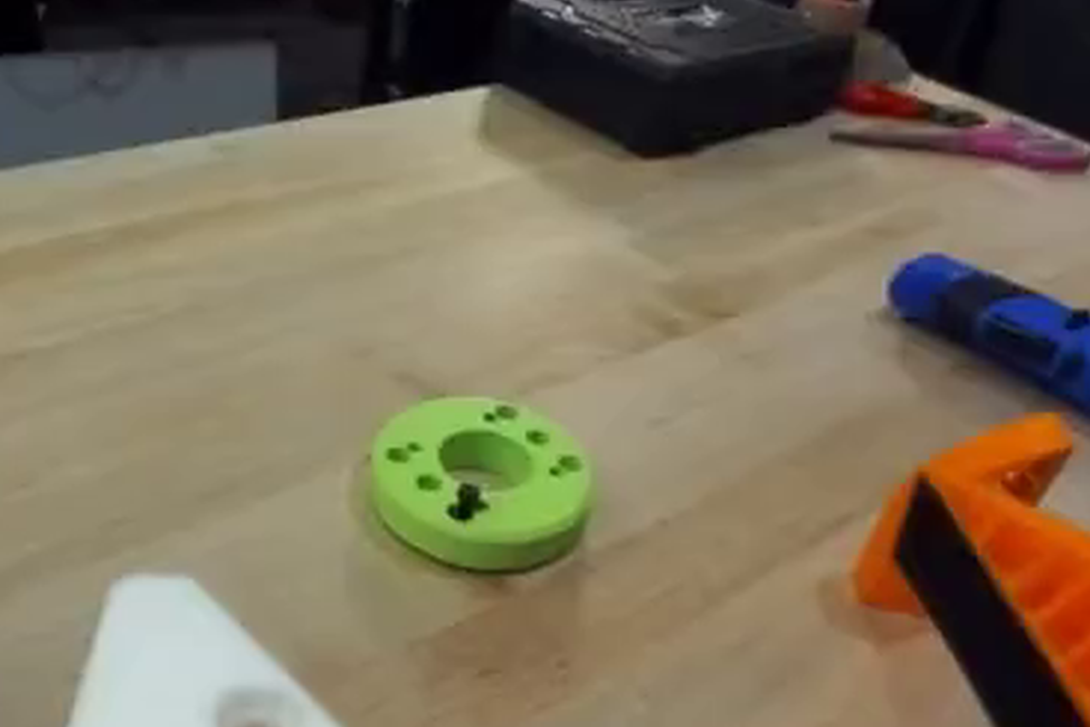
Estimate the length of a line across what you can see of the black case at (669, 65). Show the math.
Physical size ~ 26.1 cm
Edge pixels: (507, 85), (852, 44)
Size in the image = sqrt((852 - 507)**2 + (85 - 44)**2) = 347 px
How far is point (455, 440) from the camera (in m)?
0.437
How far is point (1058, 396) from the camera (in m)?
0.546
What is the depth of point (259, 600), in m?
0.381
